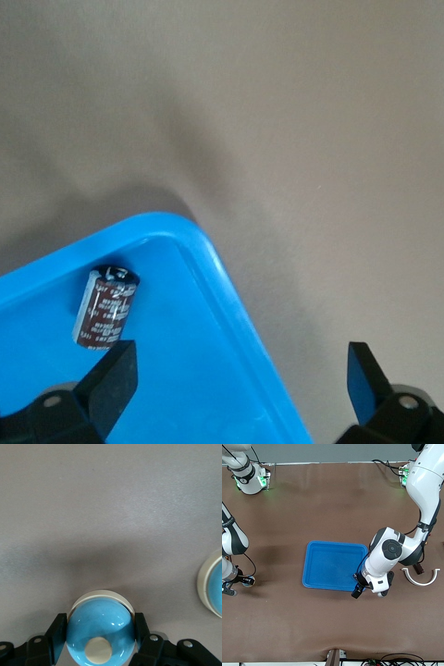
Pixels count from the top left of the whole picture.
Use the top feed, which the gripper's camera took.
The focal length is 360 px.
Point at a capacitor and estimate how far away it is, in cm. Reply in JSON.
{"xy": [106, 307], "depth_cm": 21.1}
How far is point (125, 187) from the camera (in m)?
0.226
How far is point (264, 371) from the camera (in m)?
0.253
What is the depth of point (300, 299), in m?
0.280
